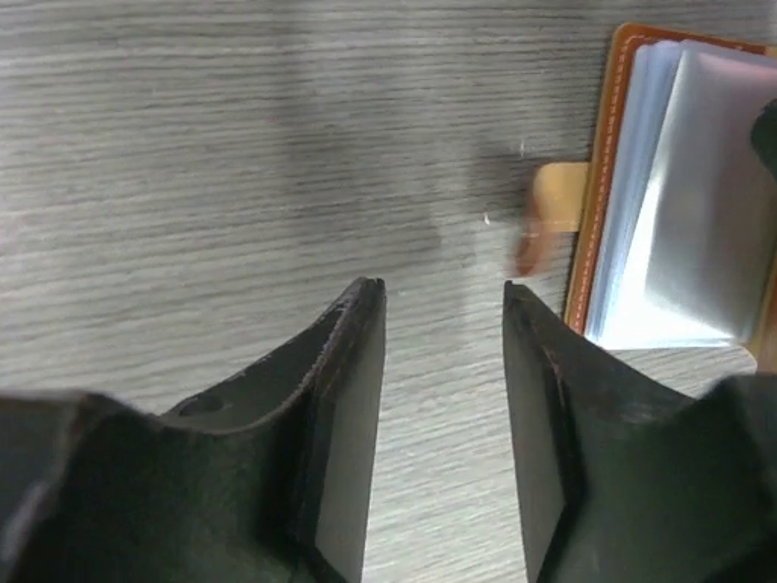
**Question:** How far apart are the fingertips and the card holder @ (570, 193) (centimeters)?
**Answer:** Approximately 5.6 cm.

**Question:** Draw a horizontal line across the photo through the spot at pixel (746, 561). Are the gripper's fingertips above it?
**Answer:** Yes.

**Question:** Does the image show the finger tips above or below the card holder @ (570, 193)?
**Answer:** Below.

